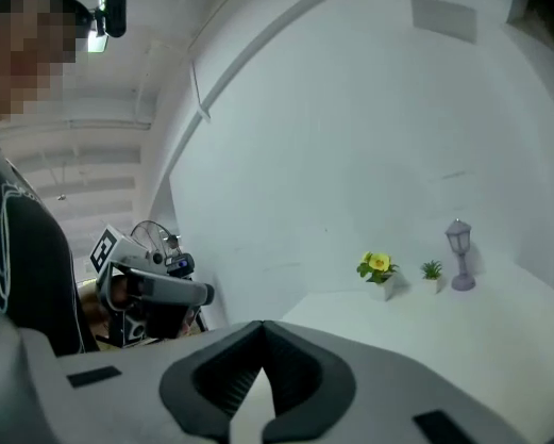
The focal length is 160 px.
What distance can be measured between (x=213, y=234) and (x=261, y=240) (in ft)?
1.54

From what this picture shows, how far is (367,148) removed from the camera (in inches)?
19.08

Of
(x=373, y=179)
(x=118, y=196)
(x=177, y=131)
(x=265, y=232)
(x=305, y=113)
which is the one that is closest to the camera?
(x=373, y=179)

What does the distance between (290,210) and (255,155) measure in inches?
13.29

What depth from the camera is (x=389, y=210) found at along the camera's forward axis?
464 mm

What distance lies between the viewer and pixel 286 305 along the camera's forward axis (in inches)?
29.56

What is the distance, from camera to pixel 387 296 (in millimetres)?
403

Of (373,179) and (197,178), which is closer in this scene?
(373,179)

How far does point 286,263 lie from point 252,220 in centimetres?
28.4

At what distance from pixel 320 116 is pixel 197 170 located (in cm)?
98.7

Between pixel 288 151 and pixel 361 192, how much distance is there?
340mm

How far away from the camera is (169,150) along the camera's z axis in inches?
55.53

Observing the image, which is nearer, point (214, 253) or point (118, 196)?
point (214, 253)

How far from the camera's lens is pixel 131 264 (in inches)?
6.22

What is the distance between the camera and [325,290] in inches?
24.47

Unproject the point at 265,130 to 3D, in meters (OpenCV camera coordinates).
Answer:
(-0.052, -0.443, 0.728)

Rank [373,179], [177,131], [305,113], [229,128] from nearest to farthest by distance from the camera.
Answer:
[373,179] → [305,113] → [229,128] → [177,131]

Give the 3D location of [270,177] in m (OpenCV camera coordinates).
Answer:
(-0.028, -0.208, 0.738)

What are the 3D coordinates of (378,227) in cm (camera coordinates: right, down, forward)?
(33.5, 1.3, 49.2)

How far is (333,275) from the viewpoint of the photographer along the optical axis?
60.0cm

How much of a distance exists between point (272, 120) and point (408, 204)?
0.65 meters

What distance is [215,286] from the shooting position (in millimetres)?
1168
